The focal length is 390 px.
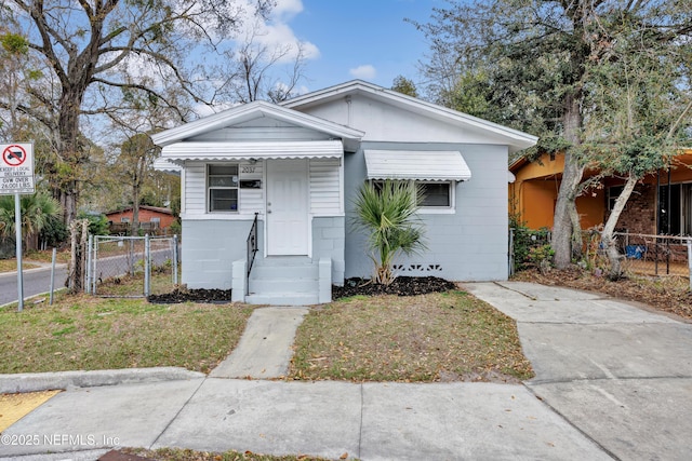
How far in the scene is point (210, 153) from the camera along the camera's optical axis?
707 centimetres

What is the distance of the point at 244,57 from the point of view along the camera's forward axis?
20.7 m

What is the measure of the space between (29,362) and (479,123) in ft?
29.0

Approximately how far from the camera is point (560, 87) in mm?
9570

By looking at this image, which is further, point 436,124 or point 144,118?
point 144,118

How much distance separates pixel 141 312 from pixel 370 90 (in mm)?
6320

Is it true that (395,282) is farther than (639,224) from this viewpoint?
No

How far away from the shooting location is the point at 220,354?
476 cm

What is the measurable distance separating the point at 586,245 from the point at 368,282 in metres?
6.62

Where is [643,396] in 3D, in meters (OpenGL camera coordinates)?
(2.80, -1.57, -3.68)

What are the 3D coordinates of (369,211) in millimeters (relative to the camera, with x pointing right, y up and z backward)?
(449, 376, -7547)

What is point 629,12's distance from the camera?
869 centimetres

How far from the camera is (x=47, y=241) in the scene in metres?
18.0

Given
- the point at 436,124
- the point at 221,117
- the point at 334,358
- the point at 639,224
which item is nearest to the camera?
the point at 334,358

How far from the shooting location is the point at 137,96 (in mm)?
15125

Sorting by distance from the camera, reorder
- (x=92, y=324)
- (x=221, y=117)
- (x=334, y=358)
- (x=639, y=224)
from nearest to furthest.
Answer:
(x=334, y=358) < (x=92, y=324) < (x=221, y=117) < (x=639, y=224)

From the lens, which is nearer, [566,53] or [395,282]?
[395,282]

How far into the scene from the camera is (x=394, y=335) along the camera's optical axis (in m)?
5.10

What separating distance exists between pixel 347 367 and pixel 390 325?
128 centimetres

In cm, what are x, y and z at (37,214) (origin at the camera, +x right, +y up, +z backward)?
(-1273, 67, -1612)

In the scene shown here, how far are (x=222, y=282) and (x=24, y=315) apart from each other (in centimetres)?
312

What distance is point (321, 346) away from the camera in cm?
491

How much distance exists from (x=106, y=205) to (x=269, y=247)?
25.8 meters
